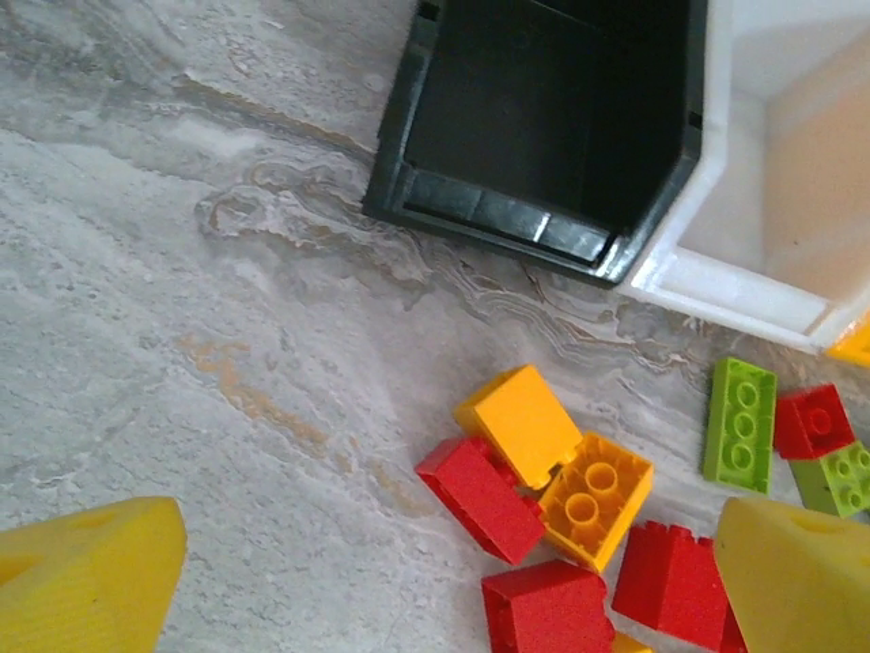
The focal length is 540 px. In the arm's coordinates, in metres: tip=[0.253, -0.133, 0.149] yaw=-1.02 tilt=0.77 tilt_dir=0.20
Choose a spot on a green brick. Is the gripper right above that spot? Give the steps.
Green brick: at (738, 452)
Where the gripper would land: (347, 496)
Error right in the picture ≈ 0.196 m
Error up in the picture ≈ 0.018 m
Picture right, in the arm's axes = (cos(yaw), sin(yaw)) = (cos(-1.02), sin(-1.02)) = (0.523, -0.852)
Picture up, in the arm's axes = (-sin(yaw), cos(yaw)) = (0.852, 0.523)
Move = error right × picture right + error up × picture up = 0.196 × (0.523, -0.852) + 0.018 × (0.852, 0.523) = (0.118, -0.158) m
New position = tip + move = (0.253, -0.133) + (0.118, -0.158) = (0.371, -0.291) m
Distance to move = √(0.118² + (-0.158)²) = 0.197 m
Lined up (within 0.02 m)? 0.197 ≥ 0.02, so no
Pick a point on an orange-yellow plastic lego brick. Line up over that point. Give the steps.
Orange-yellow plastic lego brick: at (596, 495)
Where the gripper would land: (347, 496)
Error right in the picture ≈ 0.101 m
Error up in the picture ≈ 0.000 m
Picture right, in the arm's axes = (cos(yaw), sin(yaw)) = (cos(-1.02), sin(-1.02)) = (0.523, -0.852)
Picture up, in the arm's axes = (-sin(yaw), cos(yaw)) = (0.852, 0.523)
Move = error right × picture right + error up × picture up = 0.101 × (0.523, -0.852) + 0.000 × (0.852, 0.523) = (0.053, -0.086) m
New position = tip + move = (0.253, -0.133) + (0.053, -0.086) = (0.306, -0.219) m
Distance to move = √(0.053² + (-0.086)²) = 0.101 m
Already lined up (within 0.02 m)? 0.101 ≥ 0.02, so no
